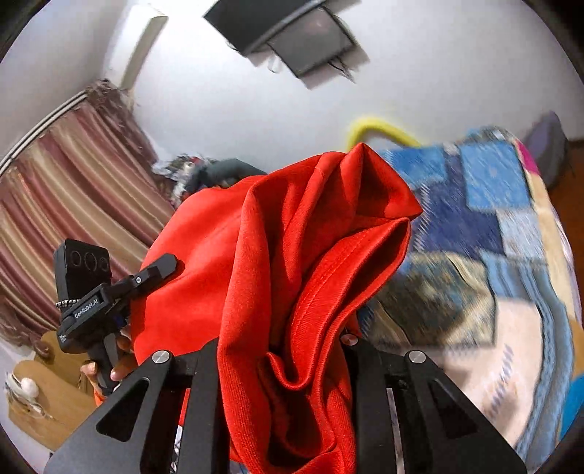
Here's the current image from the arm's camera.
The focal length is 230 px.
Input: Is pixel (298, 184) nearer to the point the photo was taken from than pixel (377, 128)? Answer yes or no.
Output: yes
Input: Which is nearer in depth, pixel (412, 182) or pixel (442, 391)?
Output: pixel (442, 391)
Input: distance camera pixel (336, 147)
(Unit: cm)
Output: roughly 138.0 cm
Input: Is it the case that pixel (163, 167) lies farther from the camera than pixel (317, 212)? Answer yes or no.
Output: yes
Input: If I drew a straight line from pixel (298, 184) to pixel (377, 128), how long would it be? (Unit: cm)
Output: roughly 133.0 cm
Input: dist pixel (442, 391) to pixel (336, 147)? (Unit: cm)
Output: roughly 151.9 cm
